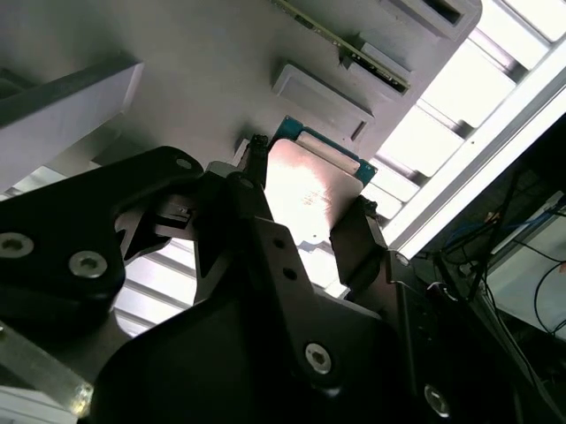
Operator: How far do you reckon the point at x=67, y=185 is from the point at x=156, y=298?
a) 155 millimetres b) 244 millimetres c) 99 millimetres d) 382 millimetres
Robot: b) 244 millimetres
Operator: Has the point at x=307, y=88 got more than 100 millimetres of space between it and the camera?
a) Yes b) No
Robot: a) Yes
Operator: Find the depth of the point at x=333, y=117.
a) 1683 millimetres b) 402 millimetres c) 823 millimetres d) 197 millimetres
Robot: d) 197 millimetres
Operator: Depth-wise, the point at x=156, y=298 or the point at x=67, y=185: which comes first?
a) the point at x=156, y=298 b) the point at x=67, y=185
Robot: b) the point at x=67, y=185
